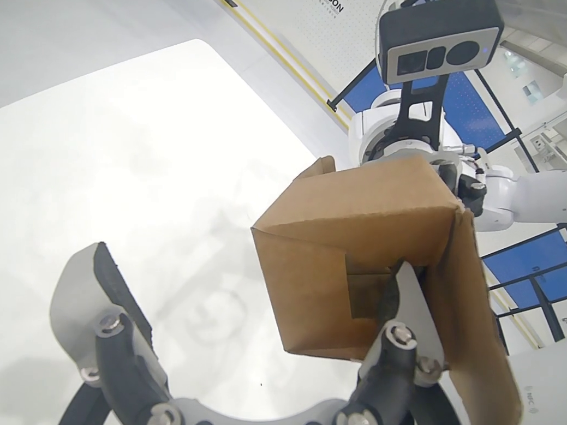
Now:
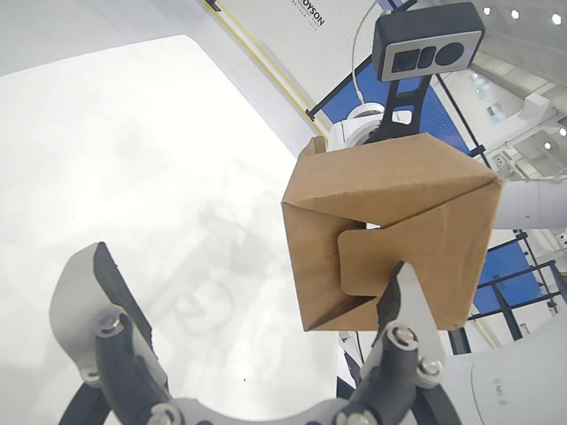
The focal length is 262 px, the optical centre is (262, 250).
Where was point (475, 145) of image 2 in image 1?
[511, 129]
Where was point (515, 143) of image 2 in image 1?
[554, 124]
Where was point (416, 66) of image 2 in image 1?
[424, 67]
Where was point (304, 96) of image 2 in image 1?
[325, 87]
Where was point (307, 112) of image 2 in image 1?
[328, 102]
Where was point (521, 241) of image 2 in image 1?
[562, 230]
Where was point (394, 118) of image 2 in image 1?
[411, 115]
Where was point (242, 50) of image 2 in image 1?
[259, 44]
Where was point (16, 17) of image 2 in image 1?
[39, 30]
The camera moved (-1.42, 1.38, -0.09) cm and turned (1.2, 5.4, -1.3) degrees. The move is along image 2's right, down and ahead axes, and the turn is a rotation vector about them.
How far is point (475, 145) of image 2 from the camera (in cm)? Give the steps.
Same point in image 1: (511, 129)
Lens distortion: too large to triangulate
Depth ≈ 262.0 cm
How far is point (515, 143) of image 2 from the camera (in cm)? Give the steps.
Same point in image 1: (554, 124)
Lens distortion: too large to triangulate
Depth ≈ 393.3 cm
